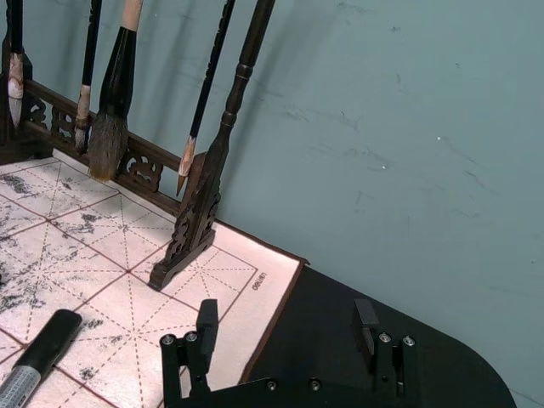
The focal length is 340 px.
[INFO] nearer item, point (218, 253) vs point (172, 150): Point (218, 253)
[INFO] distance camera to point (137, 239): 0.359 meters
[INFO] range to point (374, 176): 0.384 meters
[INFO] point (372, 137) distance to camera: 0.371 meters
[INFO] point (137, 239) → point (372, 137) length: 0.280 meters
[INFO] point (189, 65) camera depth: 0.399 meters
[INFO] point (471, 366) z-depth: 0.364 meters
